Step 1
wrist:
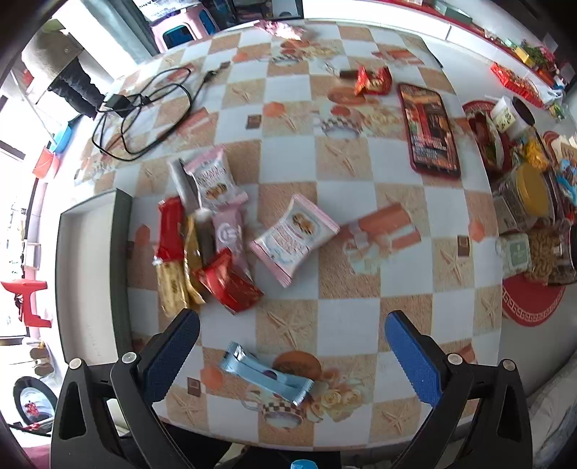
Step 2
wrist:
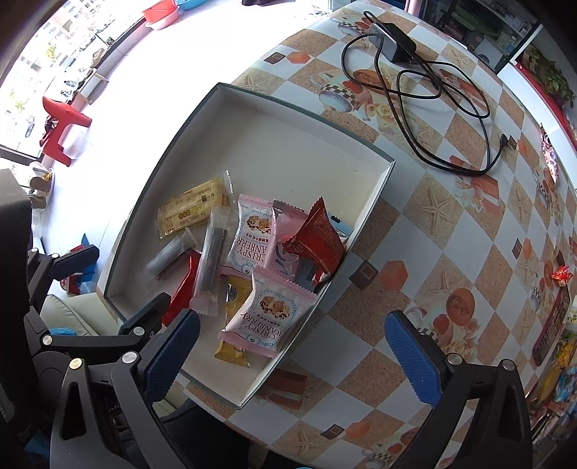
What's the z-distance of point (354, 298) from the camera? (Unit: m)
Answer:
0.224
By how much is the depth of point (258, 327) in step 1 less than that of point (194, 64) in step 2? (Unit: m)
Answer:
0.520
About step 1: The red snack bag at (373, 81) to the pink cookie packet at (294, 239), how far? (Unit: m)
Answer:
0.243
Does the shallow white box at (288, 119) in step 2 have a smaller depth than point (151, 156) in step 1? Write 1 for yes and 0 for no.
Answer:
1
